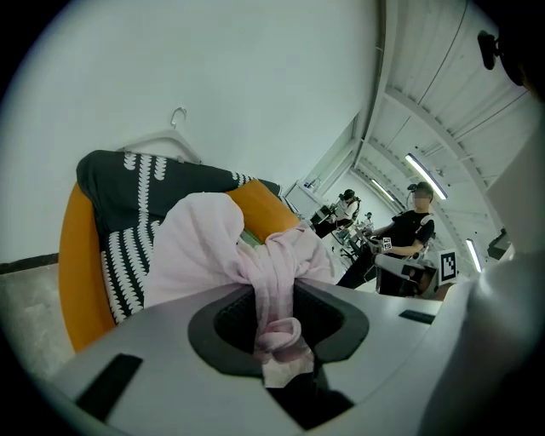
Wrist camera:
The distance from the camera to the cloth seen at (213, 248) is 11 centimeters.
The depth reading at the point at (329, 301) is 7 centimeters.
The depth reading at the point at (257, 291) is 10 centimeters.
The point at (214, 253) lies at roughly 11 centimeters from the camera.
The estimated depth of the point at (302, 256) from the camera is 12 centimeters.
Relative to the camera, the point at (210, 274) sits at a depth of 11 centimeters.
